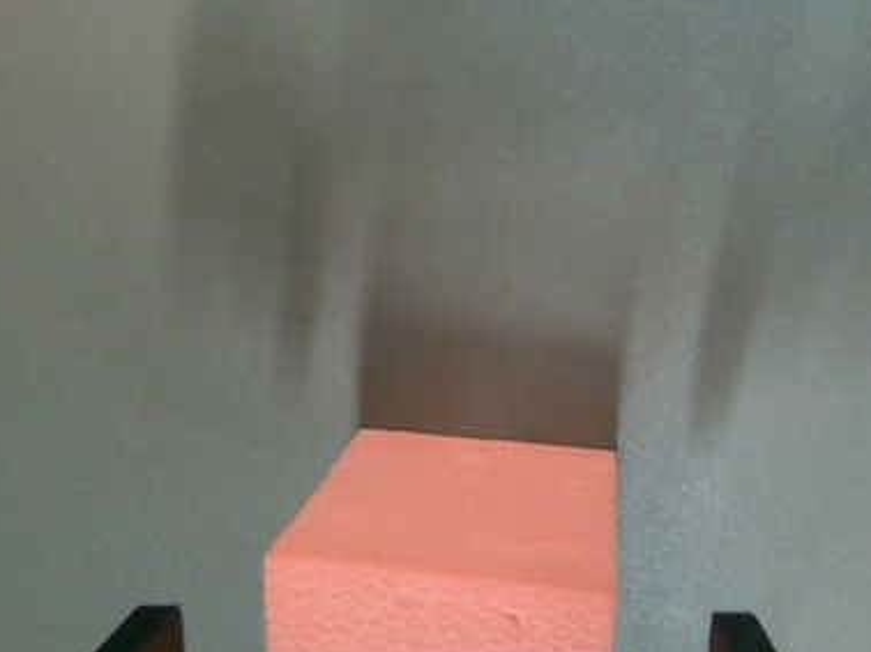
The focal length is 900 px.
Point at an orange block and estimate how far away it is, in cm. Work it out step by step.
Location: (443, 577)
Opposite edges: (268, 647), (611, 647)
Span in pixels = 611 − 268 = 343 px
Actual span ≈ 5.8 cm
Depth = focal length × actual span / span in pixels = 900 × 5.8 / 343 = 15.2 cm
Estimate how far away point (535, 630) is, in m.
0.145
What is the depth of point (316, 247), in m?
0.201
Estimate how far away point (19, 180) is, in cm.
20.7
